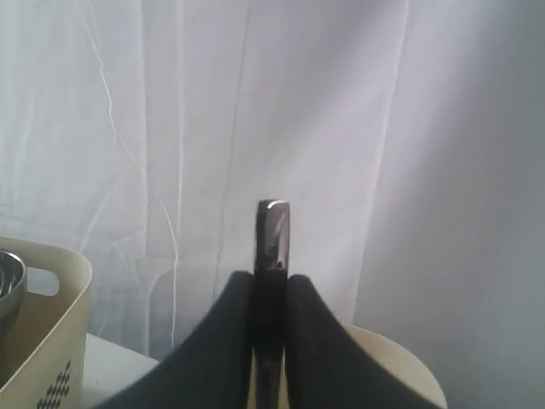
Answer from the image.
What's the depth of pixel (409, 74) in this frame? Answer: 36.3 cm
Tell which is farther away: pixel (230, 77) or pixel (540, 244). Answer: Pixel (230, 77)
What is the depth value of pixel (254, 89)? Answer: 41.9 cm
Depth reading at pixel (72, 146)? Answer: 51.9 cm
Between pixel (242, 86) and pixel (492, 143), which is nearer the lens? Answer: Pixel (492, 143)
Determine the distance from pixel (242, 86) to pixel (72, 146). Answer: 23.9 cm
